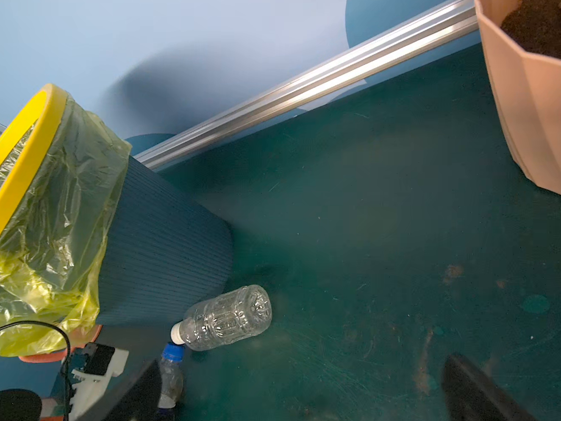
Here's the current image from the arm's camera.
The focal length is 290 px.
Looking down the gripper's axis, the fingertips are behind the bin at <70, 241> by 17 centimeters.
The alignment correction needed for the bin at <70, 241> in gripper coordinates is 21 centimeters left and 6 centimeters down.
